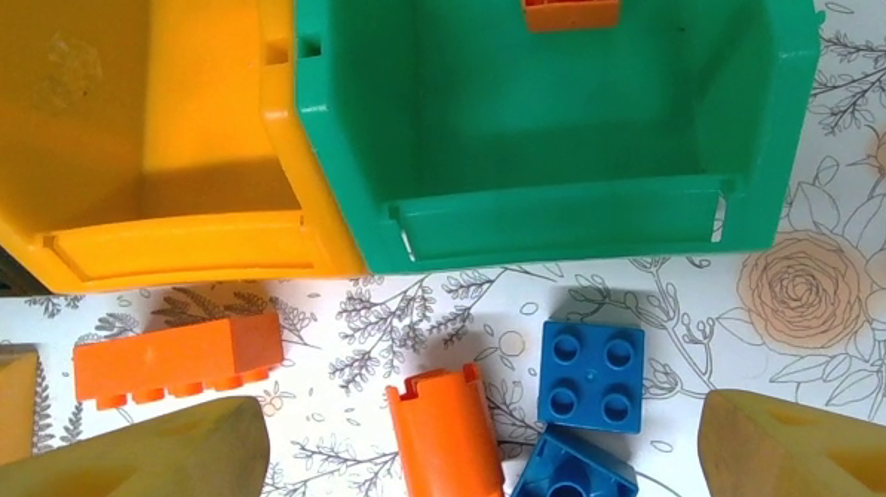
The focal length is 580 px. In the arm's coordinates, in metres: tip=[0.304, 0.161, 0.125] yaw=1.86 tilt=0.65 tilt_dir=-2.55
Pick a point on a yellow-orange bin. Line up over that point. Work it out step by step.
Yellow-orange bin: at (177, 249)
Spot straight below the gripper: (547, 363)
Offset right in the picture ≈ -0.117 m
Offset up in the picture ≈ 0.038 m
Picture right, in the arm's axes = (cos(yaw), sin(yaw)) = (cos(1.86), sin(1.86)) = (-0.285, 0.958)
Picture up, in the arm's axes = (-sin(yaw), cos(yaw)) = (-0.958, -0.285)
Move = offset right × picture right + offset up × picture up = -0.117 × (-0.285, 0.958) + 0.038 × (-0.958, -0.285) = (-0.003, -0.123) m
New position = tip + move = (0.304, 0.161) + (-0.003, -0.123) = (0.301, 0.038) m
Length of the move = √((-0.003)² + (-0.123)²) = 0.123 m
Lined up already (within 0.02 m)? 0.123 ≥ 0.02, so no
